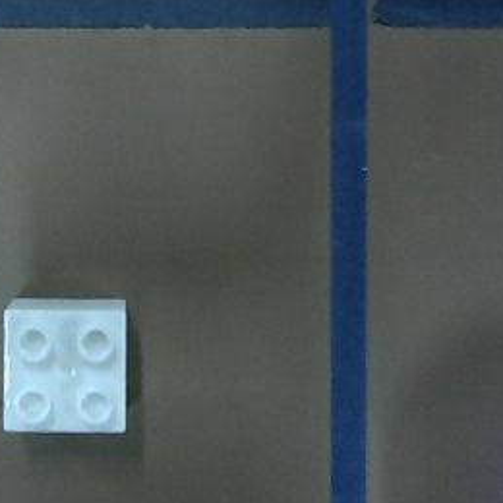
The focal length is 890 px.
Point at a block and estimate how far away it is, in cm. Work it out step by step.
Position in the image: (62, 343)
Endpoints: (65, 300), (65, 432)
Size in the image = 432 − 300 = 132 px
Actual size ≈ 3.5 cm
Distance from the camera = focal length × actual size / size in the image = 890 × 3.5 / 132 = 23.6 cm
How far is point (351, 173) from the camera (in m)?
0.251
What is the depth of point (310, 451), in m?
0.256
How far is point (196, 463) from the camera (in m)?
0.257
